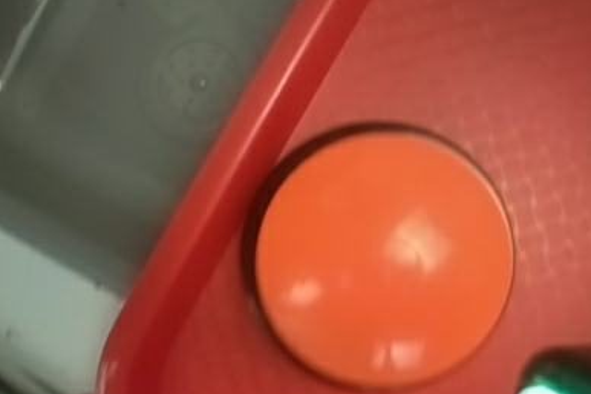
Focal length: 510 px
width of the orange button located at column 382, row 269: 2.6 in
